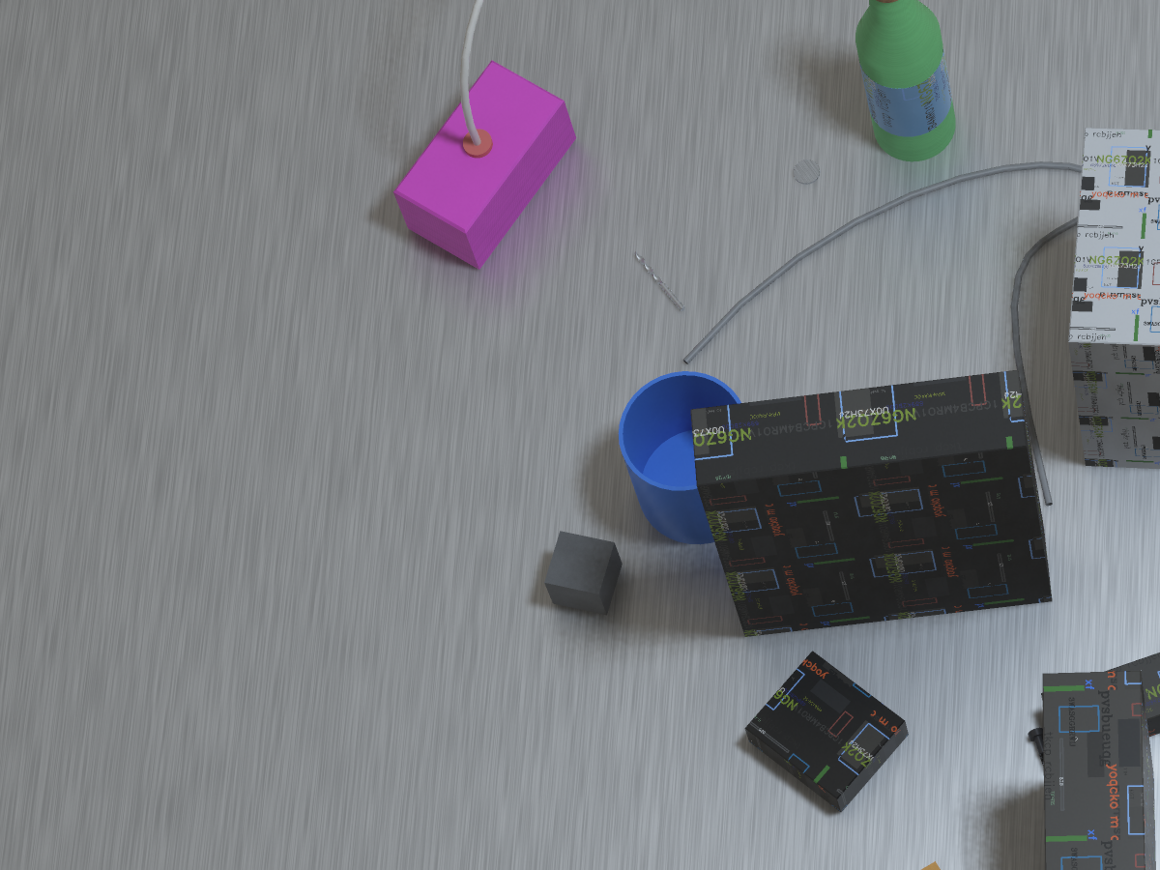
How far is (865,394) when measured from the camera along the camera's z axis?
10.722ft

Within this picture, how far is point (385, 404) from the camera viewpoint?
11.877 ft

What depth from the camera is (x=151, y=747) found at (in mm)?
3540

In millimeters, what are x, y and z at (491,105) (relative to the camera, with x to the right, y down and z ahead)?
(-64, -238, 3632)

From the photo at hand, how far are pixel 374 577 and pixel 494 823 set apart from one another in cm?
20.8

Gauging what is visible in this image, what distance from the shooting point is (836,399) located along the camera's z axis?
3.270 m

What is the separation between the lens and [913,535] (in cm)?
335.9

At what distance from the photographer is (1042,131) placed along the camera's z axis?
3.630 meters

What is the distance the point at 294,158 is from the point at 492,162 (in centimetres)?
17.8

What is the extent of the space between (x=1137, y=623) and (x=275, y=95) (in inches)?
30.25

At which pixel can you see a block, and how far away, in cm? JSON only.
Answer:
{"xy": [583, 572], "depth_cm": 350.1}

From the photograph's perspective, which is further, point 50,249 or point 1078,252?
point 50,249

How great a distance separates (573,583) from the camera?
3499 millimetres

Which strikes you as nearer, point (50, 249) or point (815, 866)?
point (815, 866)

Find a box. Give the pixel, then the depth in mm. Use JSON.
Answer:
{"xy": [874, 503], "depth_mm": 3305}

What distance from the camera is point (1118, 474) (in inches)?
138.40

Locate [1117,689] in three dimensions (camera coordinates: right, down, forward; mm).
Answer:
(347, 164, 3238)

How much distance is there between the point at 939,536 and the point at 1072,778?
223mm
